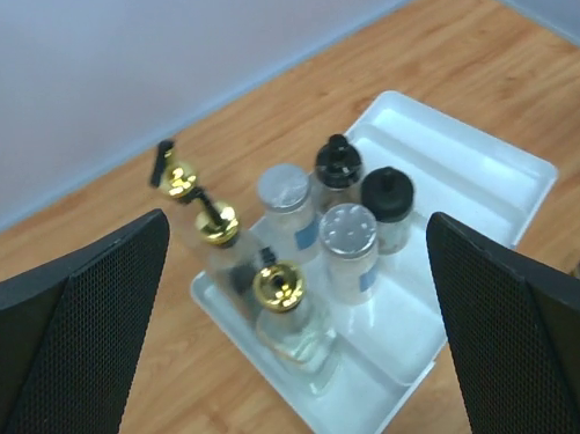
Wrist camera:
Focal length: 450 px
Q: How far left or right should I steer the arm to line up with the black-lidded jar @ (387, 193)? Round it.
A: Right 10 cm
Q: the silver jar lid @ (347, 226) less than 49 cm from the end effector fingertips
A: Yep
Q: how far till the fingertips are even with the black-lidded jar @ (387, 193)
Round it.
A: 22 cm
